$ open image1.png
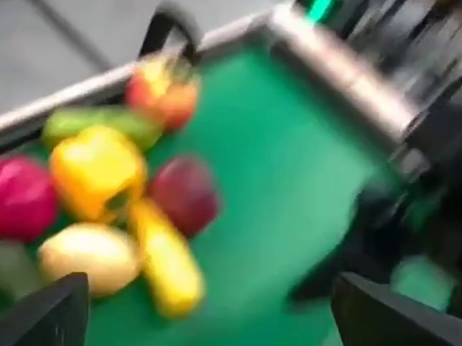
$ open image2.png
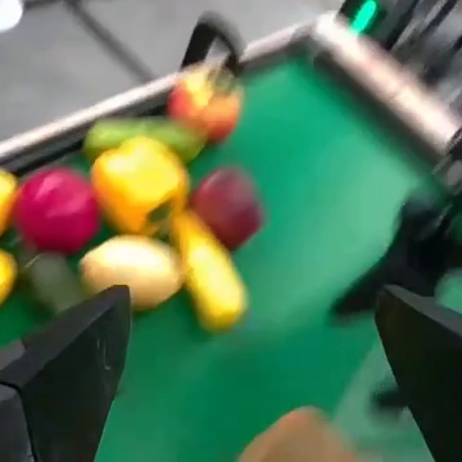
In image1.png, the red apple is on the left.
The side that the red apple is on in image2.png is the left.
